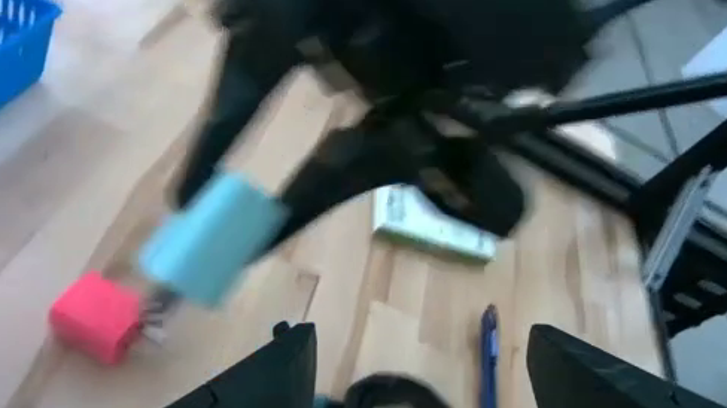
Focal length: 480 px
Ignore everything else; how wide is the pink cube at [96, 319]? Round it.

4 centimeters

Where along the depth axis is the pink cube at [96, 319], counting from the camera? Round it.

25 centimeters

